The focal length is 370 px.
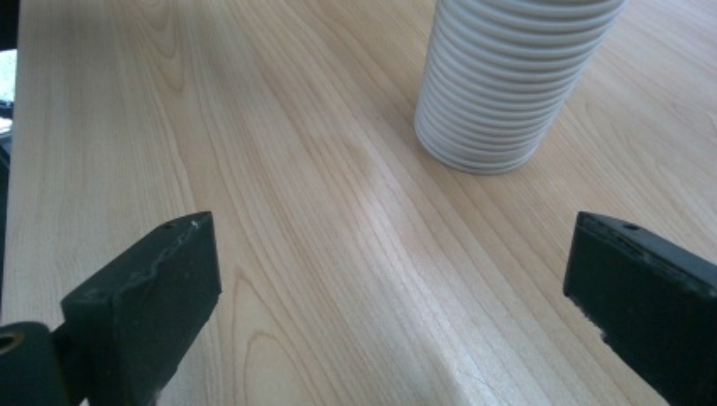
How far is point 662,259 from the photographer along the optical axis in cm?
6.7

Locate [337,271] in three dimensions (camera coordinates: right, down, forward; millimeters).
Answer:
(-9, 32, 172)

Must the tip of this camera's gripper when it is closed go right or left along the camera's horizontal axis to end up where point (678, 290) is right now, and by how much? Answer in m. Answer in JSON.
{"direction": "right", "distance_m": 0.046}

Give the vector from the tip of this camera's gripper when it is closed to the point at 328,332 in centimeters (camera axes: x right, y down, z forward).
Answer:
(-2.1, 4.9, 4.4)

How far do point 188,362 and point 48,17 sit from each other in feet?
1.017

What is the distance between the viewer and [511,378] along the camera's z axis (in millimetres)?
147

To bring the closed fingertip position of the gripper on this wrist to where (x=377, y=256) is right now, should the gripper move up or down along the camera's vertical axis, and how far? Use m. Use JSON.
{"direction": "down", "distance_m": 0.019}

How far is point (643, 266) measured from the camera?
6.8 centimetres

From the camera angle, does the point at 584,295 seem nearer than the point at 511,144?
Yes

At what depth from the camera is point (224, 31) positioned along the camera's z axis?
0.914 ft

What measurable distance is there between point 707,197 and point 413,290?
0.170 m

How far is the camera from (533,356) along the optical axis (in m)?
0.151

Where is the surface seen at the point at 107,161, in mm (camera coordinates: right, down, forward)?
(-143, -23, 208)

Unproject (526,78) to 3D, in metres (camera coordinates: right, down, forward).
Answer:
(0.069, -0.051, 0.149)

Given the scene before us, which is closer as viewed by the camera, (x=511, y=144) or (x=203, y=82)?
(x=511, y=144)

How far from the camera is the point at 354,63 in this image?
0.257 meters

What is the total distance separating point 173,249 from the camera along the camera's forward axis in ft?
0.230

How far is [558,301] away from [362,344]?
0.295 ft

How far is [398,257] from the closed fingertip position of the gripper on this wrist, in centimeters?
6.7

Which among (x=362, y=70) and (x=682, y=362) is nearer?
(x=682, y=362)

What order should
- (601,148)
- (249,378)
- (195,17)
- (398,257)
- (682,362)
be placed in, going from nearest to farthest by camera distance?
(682,362) → (249,378) → (398,257) → (601,148) → (195,17)

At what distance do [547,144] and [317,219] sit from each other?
0.465 ft

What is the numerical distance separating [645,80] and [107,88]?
363mm

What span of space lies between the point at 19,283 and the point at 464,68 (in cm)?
22.3

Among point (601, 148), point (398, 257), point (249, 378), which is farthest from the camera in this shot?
point (601, 148)

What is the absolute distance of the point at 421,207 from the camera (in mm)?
191

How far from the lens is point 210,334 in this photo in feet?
0.511
